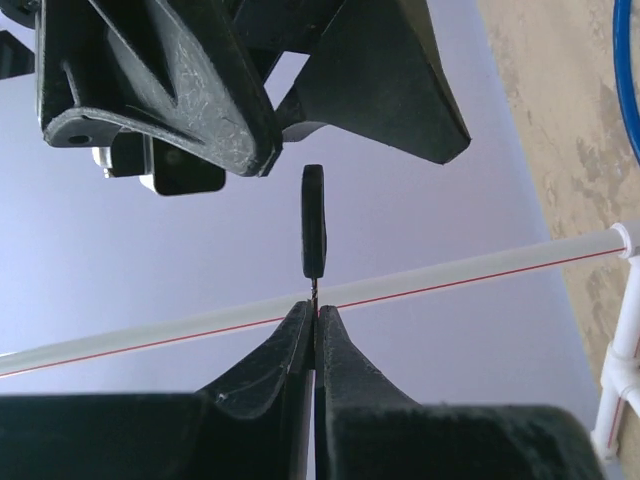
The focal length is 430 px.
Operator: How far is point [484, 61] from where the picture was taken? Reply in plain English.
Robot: Point [484, 61] has a depth from the camera of 79.7 centimetres.
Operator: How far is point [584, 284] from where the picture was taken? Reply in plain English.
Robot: Point [584, 284] has a depth from the camera of 57.1 centimetres.
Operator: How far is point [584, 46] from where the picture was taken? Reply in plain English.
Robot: Point [584, 46] has a depth from the camera of 45.5 centimetres.
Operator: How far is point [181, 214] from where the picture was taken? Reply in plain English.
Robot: Point [181, 214] has a depth from the camera of 80.4 centimetres.
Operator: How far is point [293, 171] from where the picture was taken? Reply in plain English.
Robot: Point [293, 171] has a depth from the camera of 79.2 centimetres.
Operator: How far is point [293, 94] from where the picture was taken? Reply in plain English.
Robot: Point [293, 94] has a depth from the camera of 18.6 centimetres.
